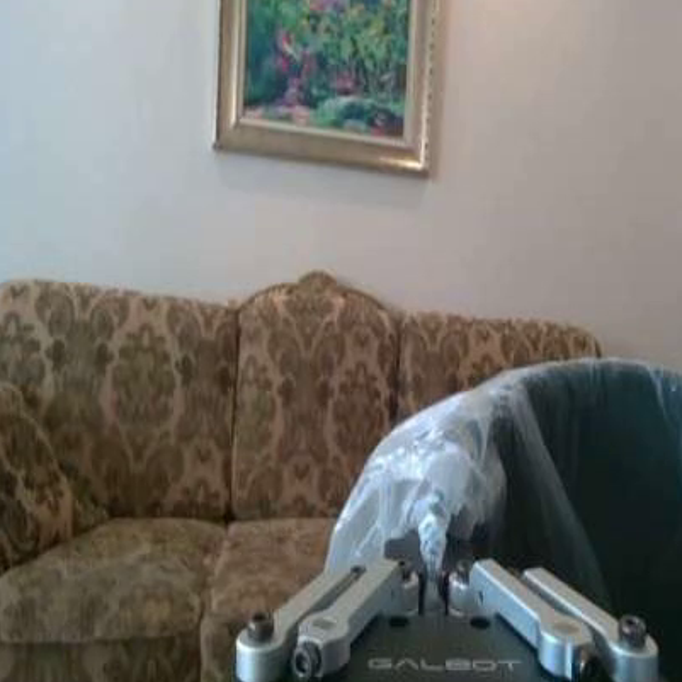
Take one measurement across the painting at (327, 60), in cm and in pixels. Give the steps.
Physical span ≈ 79.5 cm
Edge pixels: (219, 57), (431, 64)
Apparent span = √((431 − 219)² + (64 − 57)²) = 212 px
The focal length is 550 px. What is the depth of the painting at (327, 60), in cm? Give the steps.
Distance = focal length × physical span / apparent span = 550 × 79.5 / 212 = 206.2 cm
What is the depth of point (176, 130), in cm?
199.6
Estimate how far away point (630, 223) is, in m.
2.373
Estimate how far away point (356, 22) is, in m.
2.094
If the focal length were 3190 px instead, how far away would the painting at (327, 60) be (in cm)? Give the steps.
Distance = focal length × physical span / apparent span = 3190 × 79.5 / 212 = 1196.2 cm
